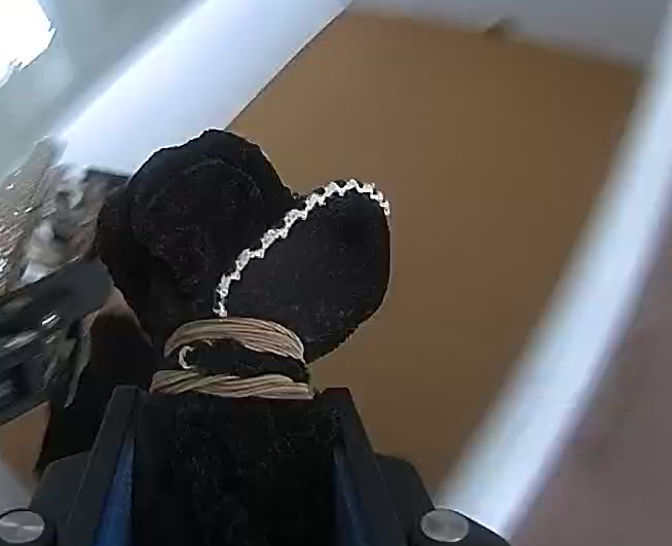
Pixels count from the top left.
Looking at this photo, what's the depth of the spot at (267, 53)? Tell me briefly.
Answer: Roughly 446 millimeters.
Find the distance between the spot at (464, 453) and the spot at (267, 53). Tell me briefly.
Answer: Close to 314 millimeters.
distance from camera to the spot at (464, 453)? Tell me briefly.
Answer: Roughly 278 millimeters.
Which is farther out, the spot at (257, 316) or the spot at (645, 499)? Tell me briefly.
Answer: The spot at (645, 499), I'd say.
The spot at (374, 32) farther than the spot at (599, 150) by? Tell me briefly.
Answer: Around 120 millimeters, I think.
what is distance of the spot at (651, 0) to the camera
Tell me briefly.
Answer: Roughly 338 millimeters.
